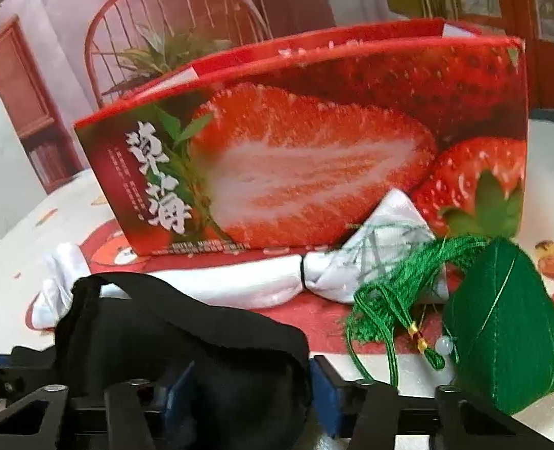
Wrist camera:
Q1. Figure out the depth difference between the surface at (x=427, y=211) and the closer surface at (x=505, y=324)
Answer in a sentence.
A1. Along the optical axis, the surface at (x=427, y=211) is offset behind the surface at (x=505, y=324) by 110 mm.

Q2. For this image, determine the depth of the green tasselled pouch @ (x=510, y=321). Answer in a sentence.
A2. The camera's distance to the green tasselled pouch @ (x=510, y=321) comes out to 125 mm.

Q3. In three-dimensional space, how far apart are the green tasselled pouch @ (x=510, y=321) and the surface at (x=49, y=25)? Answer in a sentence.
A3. The straight-line distance between the green tasselled pouch @ (x=510, y=321) and the surface at (x=49, y=25) is 943 mm.

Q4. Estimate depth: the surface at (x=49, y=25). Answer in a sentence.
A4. Relative to the camera, the surface at (x=49, y=25) sits at a depth of 662 mm.

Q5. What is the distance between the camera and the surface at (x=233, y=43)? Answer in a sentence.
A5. Seen from the camera, the surface at (x=233, y=43) lies at a depth of 630 mm.

